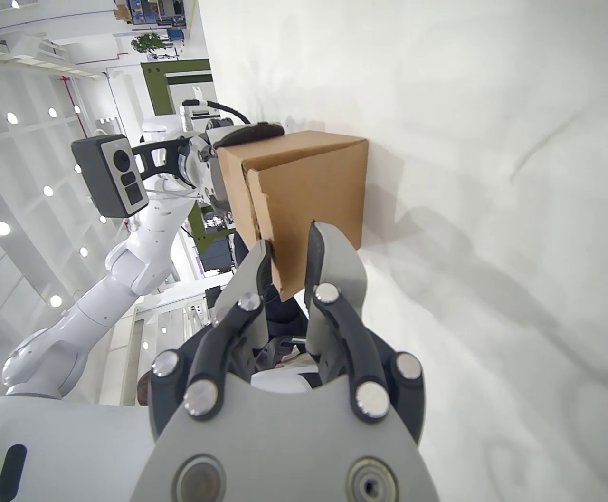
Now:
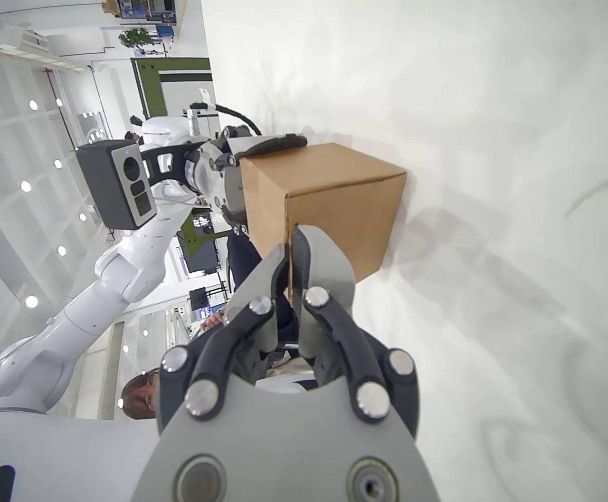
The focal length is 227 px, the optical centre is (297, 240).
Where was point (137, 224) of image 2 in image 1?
[129, 212]
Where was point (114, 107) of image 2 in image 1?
[129, 112]
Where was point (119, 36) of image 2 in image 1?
[132, 42]
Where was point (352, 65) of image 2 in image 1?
[318, 52]
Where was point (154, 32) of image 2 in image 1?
[165, 36]
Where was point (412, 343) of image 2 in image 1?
[389, 328]
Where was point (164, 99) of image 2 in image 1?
[171, 101]
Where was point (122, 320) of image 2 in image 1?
[142, 317]
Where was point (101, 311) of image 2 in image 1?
[112, 304]
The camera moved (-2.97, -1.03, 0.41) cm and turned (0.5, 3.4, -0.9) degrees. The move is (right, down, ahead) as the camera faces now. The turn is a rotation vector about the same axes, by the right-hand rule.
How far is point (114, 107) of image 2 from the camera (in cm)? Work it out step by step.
In image 1: (129, 112)
Lens distortion: too large to triangulate
Depth: about 524.1 cm
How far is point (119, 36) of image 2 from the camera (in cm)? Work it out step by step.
In image 1: (132, 42)
Lens distortion: too large to triangulate
Depth: about 461.6 cm
